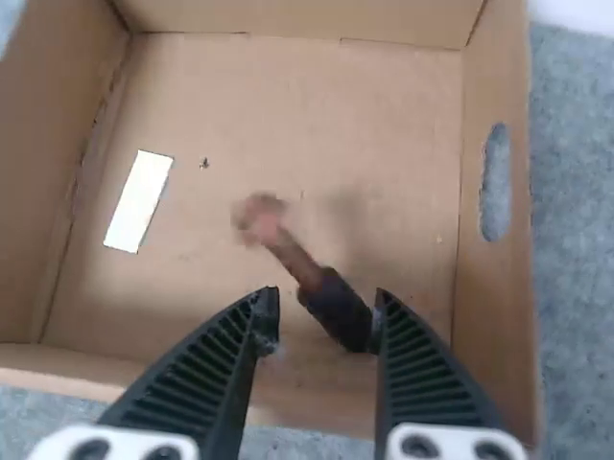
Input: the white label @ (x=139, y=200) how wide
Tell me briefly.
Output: Best guess: 1.9 centimetres.
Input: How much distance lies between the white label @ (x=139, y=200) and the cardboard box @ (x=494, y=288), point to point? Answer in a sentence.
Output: I get 16.2 centimetres.
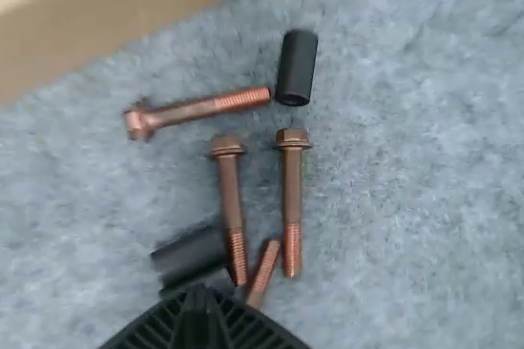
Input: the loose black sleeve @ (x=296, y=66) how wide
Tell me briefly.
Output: Best guess: 1.8 centimetres.
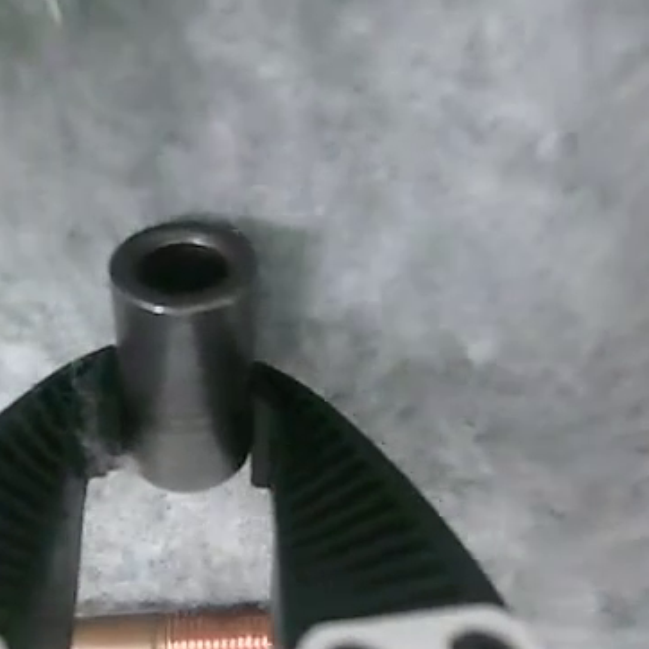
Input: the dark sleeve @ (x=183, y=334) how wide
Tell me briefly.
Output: Best guess: 1.8 centimetres.
